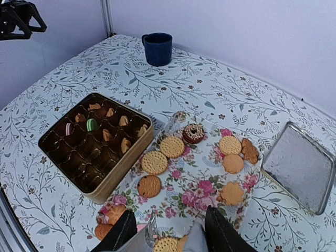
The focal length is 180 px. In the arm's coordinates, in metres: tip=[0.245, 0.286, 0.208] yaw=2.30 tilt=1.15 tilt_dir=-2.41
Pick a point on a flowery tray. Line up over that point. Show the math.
Flowery tray: pixel (201, 186)
Where the gripper would land: (171, 239)
Gap right in the image ≈ 0.054 m
Gap up in the image ≈ 0.092 m
Image right, in the arm's axes = (cos(yaw), sin(yaw)) = (cos(2.30), sin(2.30)) = (-0.666, 0.746)
Image up, in the arm's axes = (-sin(yaw), cos(yaw)) = (-0.746, -0.666)
Move = gap right · image right + gap up · image up = 0.054 · (-0.666, 0.746) + 0.092 · (-0.746, -0.666) = (-0.105, -0.021) m
Goal = tip + move = (0.245, 0.286) + (-0.105, -0.021) = (0.140, 0.265) m
Distance to move = √((-0.105)² + (-0.021)²) = 0.107 m
Lined up before moving (within 0.02 m)? 0.107 ≥ 0.02, so no
